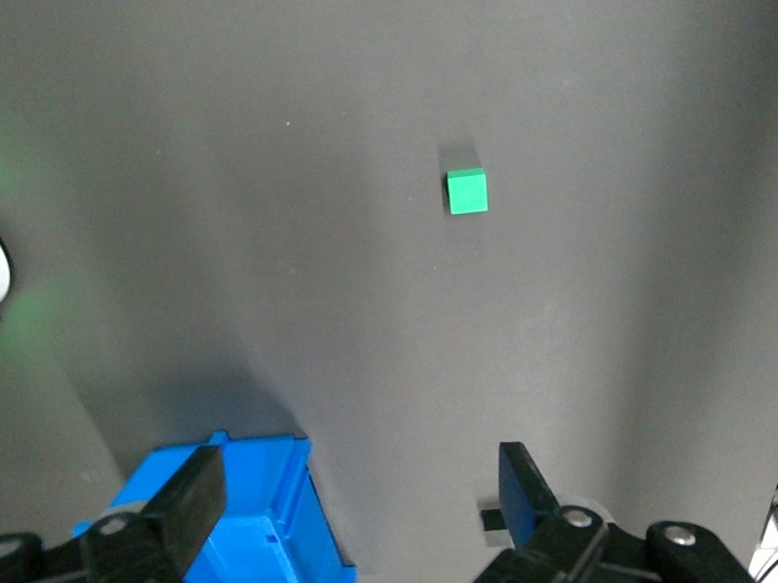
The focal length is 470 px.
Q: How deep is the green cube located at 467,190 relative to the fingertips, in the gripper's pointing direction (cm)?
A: 29.4 cm in the pointing direction.
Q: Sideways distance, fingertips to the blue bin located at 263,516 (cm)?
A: 12.9 cm left or so.
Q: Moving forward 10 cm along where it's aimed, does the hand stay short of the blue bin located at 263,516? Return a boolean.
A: True
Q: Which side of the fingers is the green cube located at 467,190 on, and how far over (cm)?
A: Should be 8.0 cm right.
